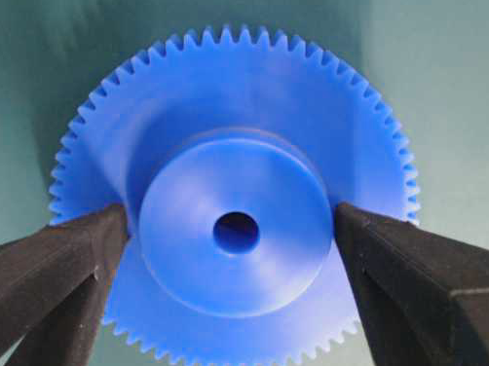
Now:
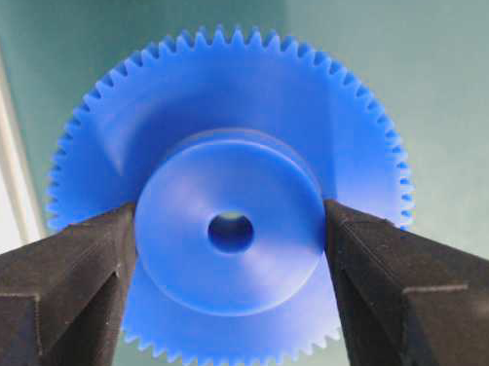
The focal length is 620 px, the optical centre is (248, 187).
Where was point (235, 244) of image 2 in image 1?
moved
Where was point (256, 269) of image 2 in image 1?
moved
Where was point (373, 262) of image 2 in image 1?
on the gripper
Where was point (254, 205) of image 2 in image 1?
moved
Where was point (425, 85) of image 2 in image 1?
out of view
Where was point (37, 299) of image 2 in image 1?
on the gripper
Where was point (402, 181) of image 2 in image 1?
moved
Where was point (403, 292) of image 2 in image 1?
on the gripper
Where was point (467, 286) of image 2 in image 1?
on the gripper
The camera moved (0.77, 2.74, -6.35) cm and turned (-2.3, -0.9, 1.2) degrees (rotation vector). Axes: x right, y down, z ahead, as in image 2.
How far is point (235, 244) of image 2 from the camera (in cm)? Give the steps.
Same point in image 1: it moved, so can't triangulate
Estimated depth ≈ 16.1 cm
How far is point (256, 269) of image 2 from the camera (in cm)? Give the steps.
Same point in image 1: it moved, so can't triangulate
Estimated depth ≈ 15.9 cm
